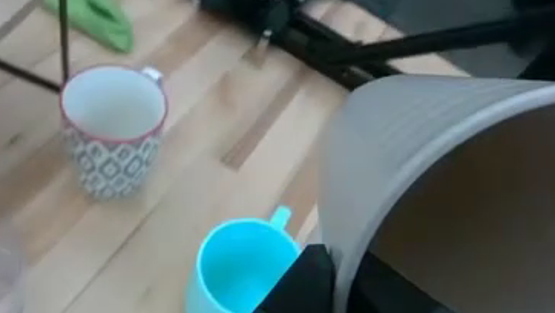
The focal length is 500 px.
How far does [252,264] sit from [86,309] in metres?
0.141

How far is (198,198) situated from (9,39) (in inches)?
10.84

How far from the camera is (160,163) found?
0.513 metres

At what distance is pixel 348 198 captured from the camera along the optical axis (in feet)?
0.343

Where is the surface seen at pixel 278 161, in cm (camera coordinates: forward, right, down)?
(56.2, 0.1, 0.7)

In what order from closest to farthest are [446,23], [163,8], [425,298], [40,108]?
[425,298], [40,108], [163,8], [446,23]

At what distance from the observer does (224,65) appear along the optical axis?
2.064 feet

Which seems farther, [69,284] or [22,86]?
[22,86]

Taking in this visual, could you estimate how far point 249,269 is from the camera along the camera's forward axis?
43.5cm

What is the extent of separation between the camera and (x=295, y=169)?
56.4cm

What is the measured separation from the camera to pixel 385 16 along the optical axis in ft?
6.412

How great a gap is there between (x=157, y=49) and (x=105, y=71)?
0.612ft

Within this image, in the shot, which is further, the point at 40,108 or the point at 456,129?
the point at 40,108

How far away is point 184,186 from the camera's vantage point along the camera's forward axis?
506mm

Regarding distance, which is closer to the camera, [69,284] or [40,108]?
[69,284]

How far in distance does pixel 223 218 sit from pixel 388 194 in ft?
1.394

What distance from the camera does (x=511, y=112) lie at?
85 mm

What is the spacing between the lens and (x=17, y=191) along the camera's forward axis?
1.468 feet

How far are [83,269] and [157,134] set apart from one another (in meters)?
0.134

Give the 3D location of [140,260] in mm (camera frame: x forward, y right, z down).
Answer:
(445, -124, 93)

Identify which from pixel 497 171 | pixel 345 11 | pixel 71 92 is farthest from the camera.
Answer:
pixel 345 11

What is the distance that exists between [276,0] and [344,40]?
0.109m

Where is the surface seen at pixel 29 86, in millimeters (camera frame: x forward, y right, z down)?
(519, -256, -72)
